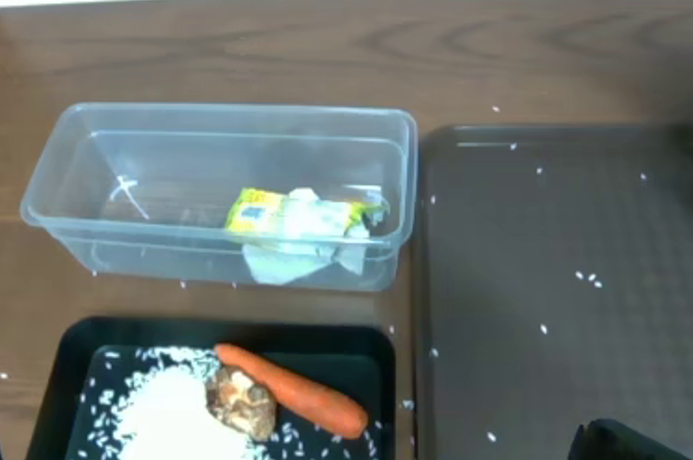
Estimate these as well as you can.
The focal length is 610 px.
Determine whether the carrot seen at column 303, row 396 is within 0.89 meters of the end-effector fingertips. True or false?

True.

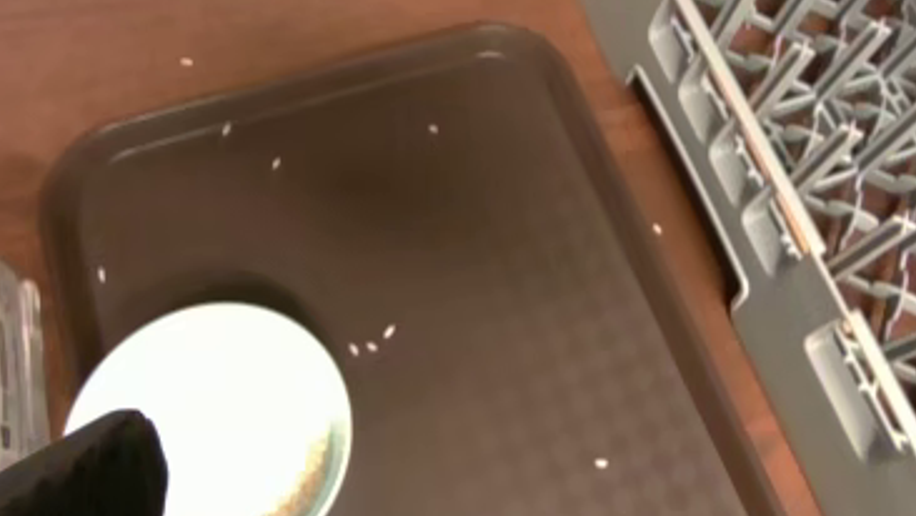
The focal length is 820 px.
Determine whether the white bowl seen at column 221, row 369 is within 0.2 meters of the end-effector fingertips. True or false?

False.

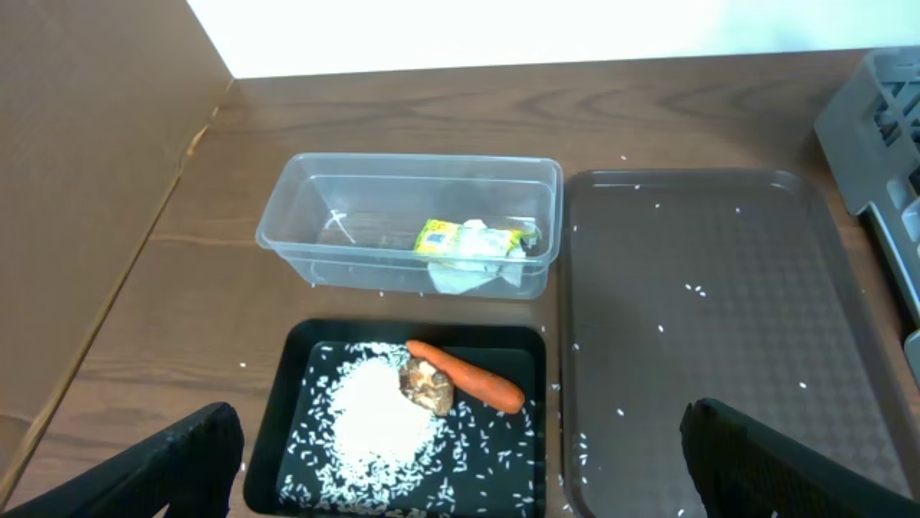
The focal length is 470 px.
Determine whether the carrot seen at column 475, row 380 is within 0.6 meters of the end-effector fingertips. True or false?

True.

